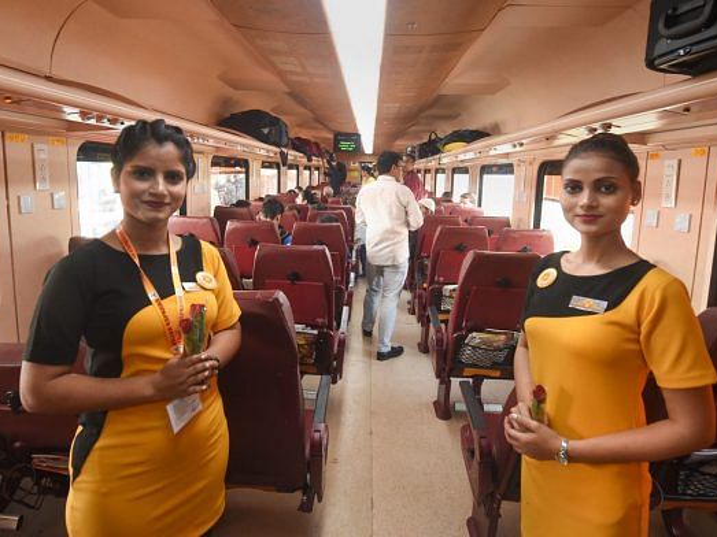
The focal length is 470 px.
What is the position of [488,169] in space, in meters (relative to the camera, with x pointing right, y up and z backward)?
(2.86, 2.18, -10.32)

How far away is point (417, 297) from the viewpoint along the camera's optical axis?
5890 millimetres

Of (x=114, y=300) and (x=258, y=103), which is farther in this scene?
(x=258, y=103)

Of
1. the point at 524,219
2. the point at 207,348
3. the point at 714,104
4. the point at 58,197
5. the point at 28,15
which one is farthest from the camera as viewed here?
the point at 524,219

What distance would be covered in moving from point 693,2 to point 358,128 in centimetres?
1240

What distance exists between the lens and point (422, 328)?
5.35 m

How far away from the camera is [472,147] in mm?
6483

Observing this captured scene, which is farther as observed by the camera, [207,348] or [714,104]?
[714,104]

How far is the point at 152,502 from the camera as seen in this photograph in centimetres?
136

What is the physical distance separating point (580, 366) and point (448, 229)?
3.72m

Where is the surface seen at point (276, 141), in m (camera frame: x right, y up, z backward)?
(-1.56, 2.41, -8.91)

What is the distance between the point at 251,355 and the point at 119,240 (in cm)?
69

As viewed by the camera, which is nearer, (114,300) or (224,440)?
(114,300)

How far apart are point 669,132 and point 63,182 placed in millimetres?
4852

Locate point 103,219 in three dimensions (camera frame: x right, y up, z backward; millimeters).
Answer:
(-2841, 543, -5214)

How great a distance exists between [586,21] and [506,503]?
3.74 m

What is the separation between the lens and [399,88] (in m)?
6.11

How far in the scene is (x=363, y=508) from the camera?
2678 millimetres

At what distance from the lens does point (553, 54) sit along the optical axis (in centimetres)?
508

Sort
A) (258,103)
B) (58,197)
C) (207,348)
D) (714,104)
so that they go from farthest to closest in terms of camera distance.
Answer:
(258,103), (58,197), (714,104), (207,348)

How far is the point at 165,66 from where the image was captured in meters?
5.56

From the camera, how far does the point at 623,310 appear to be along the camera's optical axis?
3.92 ft

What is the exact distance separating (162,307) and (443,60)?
4085 millimetres
